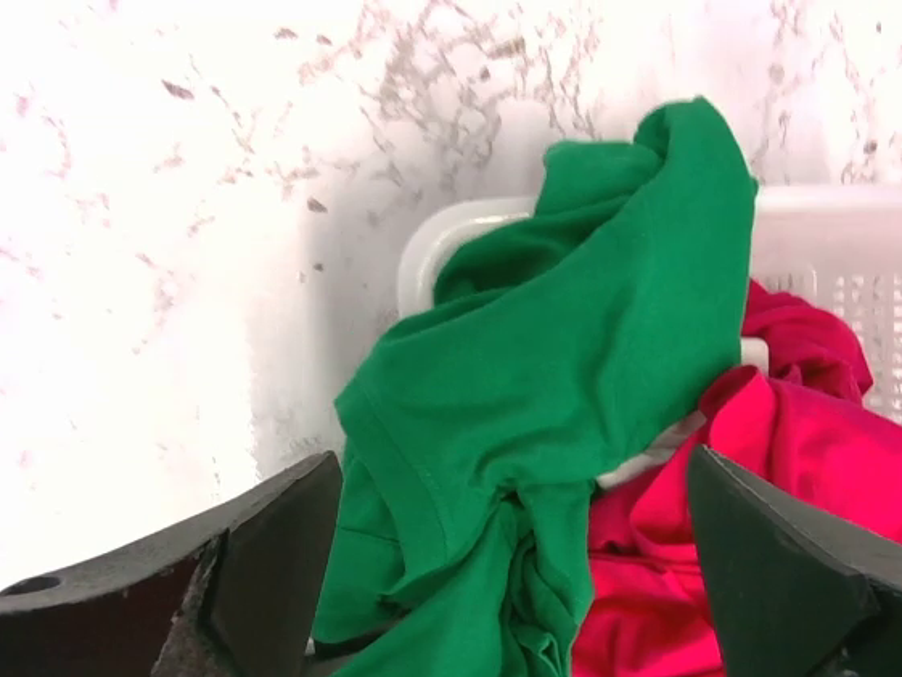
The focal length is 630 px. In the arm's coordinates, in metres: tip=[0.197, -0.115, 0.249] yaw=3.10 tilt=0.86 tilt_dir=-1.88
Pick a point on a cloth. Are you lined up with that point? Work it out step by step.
Cloth: pixel (484, 414)
Spot straight below the gripper: (433, 419)
Offset right in the image ≈ 0.021 m
Offset up in the image ≈ 0.002 m
Image right, in the arm's axes = (cos(yaw), sin(yaw)) = (cos(3.10), sin(3.10)) = (-0.999, 0.042)
Image up, in the arm's axes = (-sin(yaw), cos(yaw)) = (-0.042, -0.999)
Move = offset right × image right + offset up × image up = 0.021 × (-0.999, 0.042) + 0.002 × (-0.042, -0.999) = (-0.021, -0.001) m
Target = tip + move = (0.197, -0.115) + (-0.021, -0.001) = (0.176, -0.116) m
Distance to move = √((-0.021)² + (-0.001)²) = 0.021 m
Lined up (within 0.02 m)? 0.021 ≥ 0.02, so no
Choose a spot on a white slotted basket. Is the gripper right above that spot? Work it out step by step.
White slotted basket: pixel (896, 258)
Spot straight below the gripper: (433, 419)
Offset right in the image ≈ 0.311 m
Offset up in the image ≈ 0.086 m
Image right, in the arm's axes = (cos(yaw), sin(yaw)) = (cos(3.10), sin(3.10)) = (-0.999, 0.042)
Image up, in the arm's axes = (-sin(yaw), cos(yaw)) = (-0.042, -0.999)
Move = offset right × image right + offset up × image up = 0.311 × (-0.999, 0.042) + 0.086 × (-0.042, -0.999) = (-0.314, -0.073) m
Target = tip + move = (0.197, -0.115) + (-0.314, -0.073) = (-0.117, -0.188) m
Distance to move = √((-0.314)² + (-0.073)²) = 0.322 m
Lined up (within 0.02 m)? 0.322 ≥ 0.02, so no
